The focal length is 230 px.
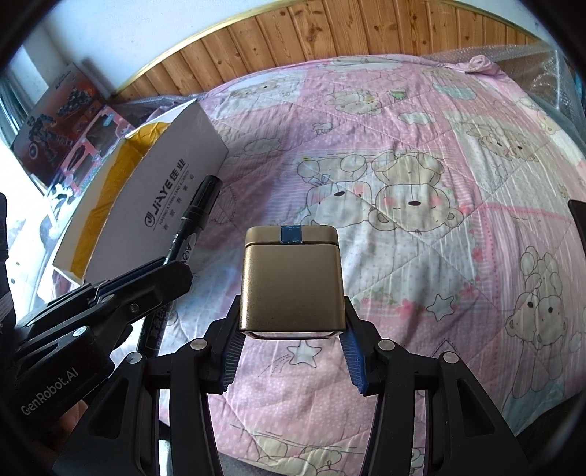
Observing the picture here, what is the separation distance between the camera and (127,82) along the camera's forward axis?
1.756 ft

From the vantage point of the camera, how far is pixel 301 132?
13.34 inches

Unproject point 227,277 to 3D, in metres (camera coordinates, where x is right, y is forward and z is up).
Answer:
(-0.071, 0.245, -0.039)

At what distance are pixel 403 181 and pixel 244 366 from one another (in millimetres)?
266

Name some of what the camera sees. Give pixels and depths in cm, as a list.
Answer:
- pink bear-print quilt (421, 164): 24.1 cm
- gold tin (292, 281): 9.7 cm

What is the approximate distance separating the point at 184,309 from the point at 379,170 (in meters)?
0.292

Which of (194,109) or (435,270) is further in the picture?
(194,109)

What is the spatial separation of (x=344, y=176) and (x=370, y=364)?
0.237 metres

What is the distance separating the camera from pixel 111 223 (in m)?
0.177

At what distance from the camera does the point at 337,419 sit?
14.4 centimetres

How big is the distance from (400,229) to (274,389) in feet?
0.646

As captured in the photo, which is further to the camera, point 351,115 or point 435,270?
point 351,115

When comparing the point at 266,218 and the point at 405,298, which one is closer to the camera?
the point at 405,298

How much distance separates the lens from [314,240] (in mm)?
106

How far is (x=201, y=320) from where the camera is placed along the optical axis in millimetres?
226

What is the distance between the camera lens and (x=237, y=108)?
1.550 ft

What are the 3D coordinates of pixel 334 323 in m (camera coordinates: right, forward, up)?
(0.019, 0.088, -0.034)

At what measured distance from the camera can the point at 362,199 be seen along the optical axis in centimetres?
24.3
